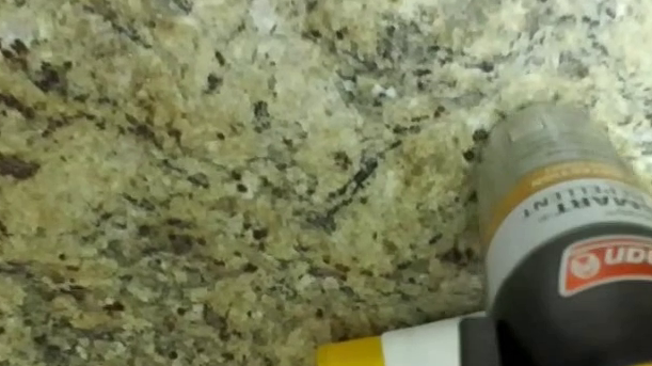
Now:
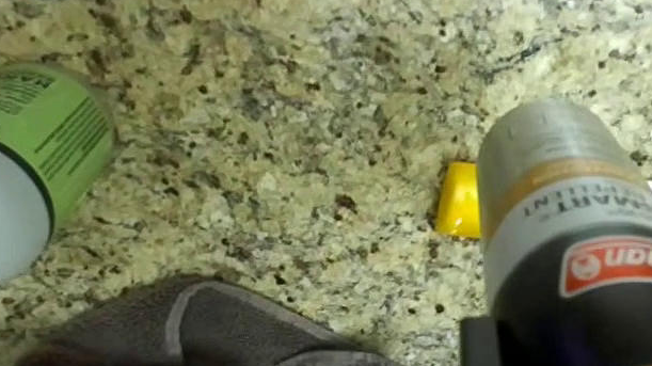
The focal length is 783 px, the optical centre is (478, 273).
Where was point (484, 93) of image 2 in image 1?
[331, 244]
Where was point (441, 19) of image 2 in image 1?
[232, 172]
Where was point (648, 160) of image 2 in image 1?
hidden
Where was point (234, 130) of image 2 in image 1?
out of view
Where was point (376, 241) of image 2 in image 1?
out of view
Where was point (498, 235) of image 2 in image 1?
moved
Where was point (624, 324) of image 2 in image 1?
moved
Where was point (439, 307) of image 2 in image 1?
out of view
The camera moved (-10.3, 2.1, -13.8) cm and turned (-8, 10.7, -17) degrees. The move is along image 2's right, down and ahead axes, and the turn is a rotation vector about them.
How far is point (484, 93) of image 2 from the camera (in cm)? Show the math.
Same point in image 1: (331, 244)
Lens distortion: small
Without the rotation = (331, 244) rotated by (8, -10.7, 17) degrees = (203, 62)
Parallax in x = 203 - 484 = -281 px
Pixels from centre = 203 - 478 = -275 px
Depth = (focal length × move right - pixels from centre × move ahead) / parallax = (783 × (-10.3) - (-275) × (-13.8)) / (-281) = (-8064.9 - 3795) / (-281) = -11859.9 / (-281) = 42.2 cm
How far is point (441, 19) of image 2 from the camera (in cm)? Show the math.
Same point in image 1: (232, 172)
Lens distortion: small
Without the rotation = (232, 172) rotated by (8, -10.7, 17) degrees = (113, -53)
Parallax in x = 113 - 441 = -328 px
Pixels from centre = 113 - 478 = -365 px
Depth = (focal length × move right - pixels from centre × move ahead) / parallax = (783 × (-10.3) - (-365) × (-13.8)) / (-328) = (-8064.9 - 5037) / (-328) = -13101.9 / (-328) = 39.9 cm
